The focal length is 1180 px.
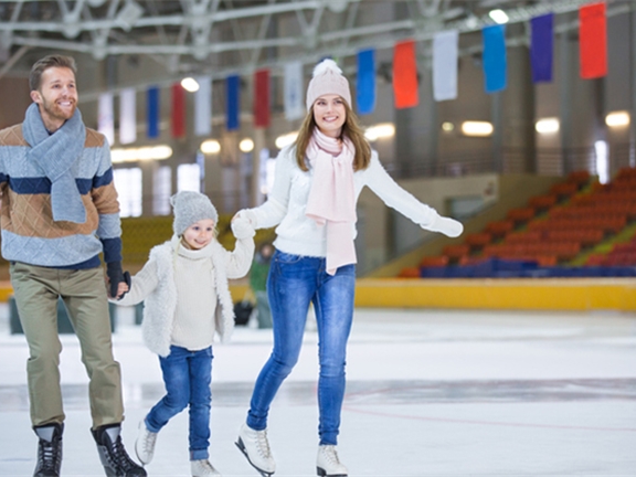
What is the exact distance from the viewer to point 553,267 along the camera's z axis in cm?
2402

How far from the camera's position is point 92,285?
14.7 ft

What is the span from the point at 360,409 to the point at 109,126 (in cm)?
2426

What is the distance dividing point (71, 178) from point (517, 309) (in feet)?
61.5

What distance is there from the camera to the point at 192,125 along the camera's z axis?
41.0 meters

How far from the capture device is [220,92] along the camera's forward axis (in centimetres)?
3909

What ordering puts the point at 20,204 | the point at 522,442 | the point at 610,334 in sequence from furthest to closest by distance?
the point at 610,334
the point at 522,442
the point at 20,204

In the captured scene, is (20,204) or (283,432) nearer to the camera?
(20,204)

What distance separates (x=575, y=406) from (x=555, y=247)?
20.4m

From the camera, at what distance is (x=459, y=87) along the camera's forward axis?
36278 mm

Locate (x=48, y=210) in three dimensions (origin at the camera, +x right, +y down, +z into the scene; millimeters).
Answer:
(-1016, -106, 4446)

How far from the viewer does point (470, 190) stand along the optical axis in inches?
1202

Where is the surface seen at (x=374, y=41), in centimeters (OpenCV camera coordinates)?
(154, -533, 3181)

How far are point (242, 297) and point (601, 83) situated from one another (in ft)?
52.5

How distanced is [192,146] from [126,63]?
3888 mm

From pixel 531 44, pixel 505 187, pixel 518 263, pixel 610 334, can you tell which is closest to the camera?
pixel 610 334

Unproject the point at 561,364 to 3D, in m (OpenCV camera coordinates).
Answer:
(2.05, 1.07, 9.90)

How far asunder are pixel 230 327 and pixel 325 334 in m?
0.39

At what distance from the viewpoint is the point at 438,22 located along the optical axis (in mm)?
25727

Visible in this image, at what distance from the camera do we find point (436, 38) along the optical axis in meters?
20.8

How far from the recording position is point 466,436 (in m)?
5.64

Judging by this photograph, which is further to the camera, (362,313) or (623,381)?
(362,313)

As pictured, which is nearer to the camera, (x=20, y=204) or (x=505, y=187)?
(x=20, y=204)
